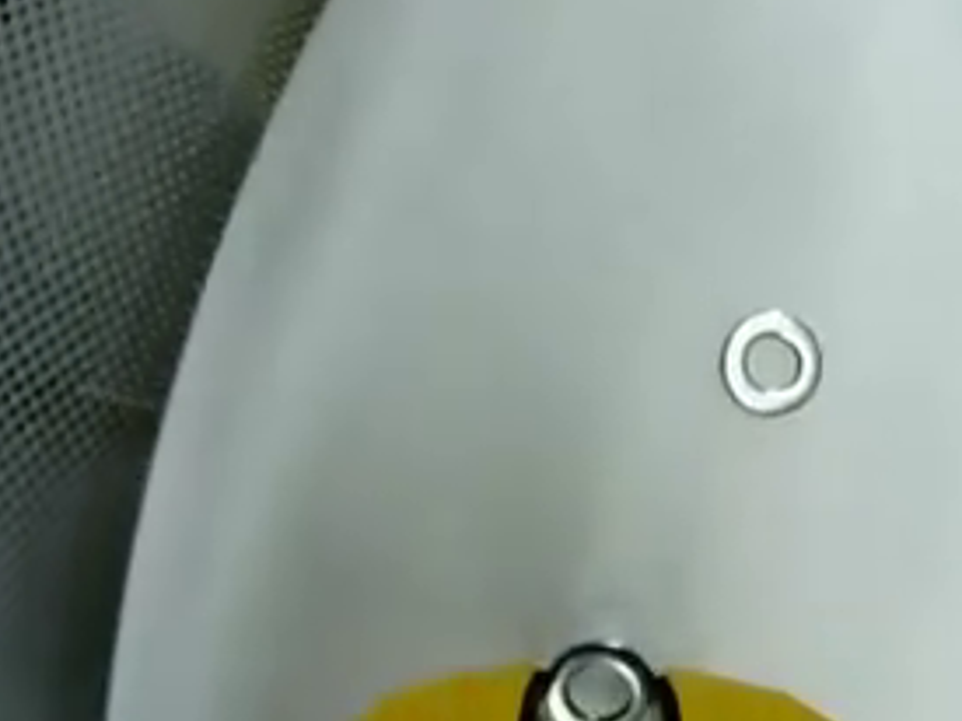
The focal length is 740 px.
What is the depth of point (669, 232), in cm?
14.3
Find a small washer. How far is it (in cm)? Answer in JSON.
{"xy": [771, 327], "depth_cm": 13.9}
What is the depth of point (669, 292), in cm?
14.1
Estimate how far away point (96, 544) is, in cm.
15.4
